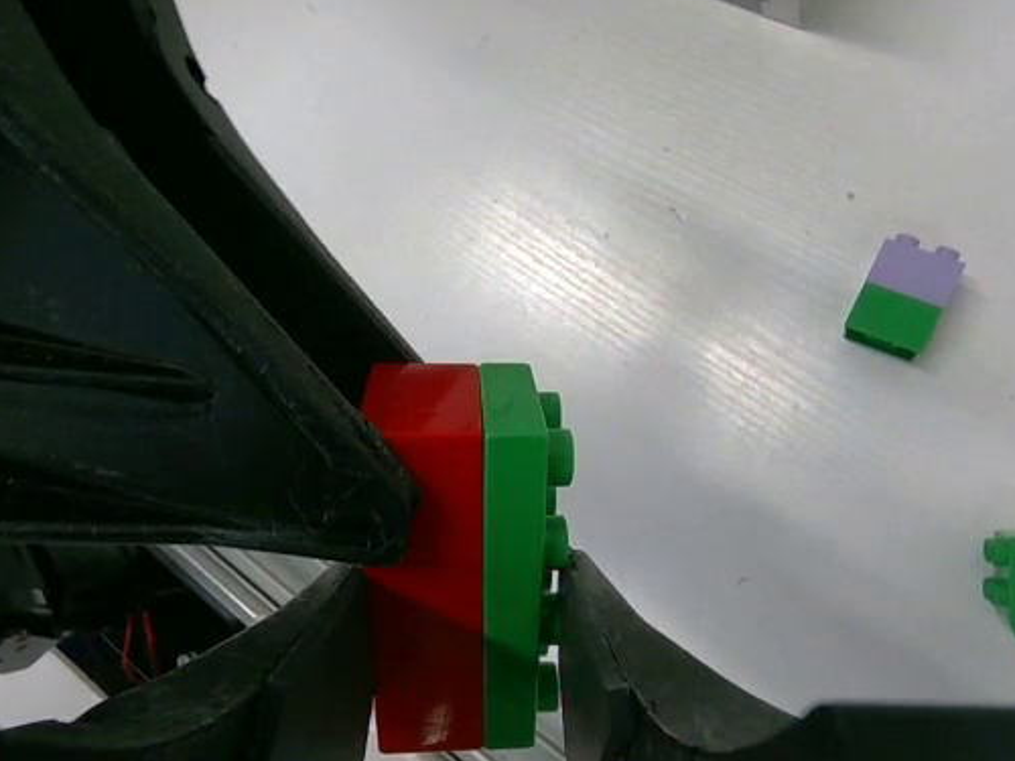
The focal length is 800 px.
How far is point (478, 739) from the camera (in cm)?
14.2
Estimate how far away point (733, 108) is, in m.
0.370
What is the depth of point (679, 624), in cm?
38.0
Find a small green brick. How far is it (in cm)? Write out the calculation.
Position in the image: (894, 323)
Edges: (853, 309), (929, 336)
Size in pixels = √((929 − 853)² + (336 − 309)²) = 81 px
True size ≈ 3.1 cm
Depth = focal length × true size / size in pixels = 800 × 3.1 / 81 = 30.6 cm
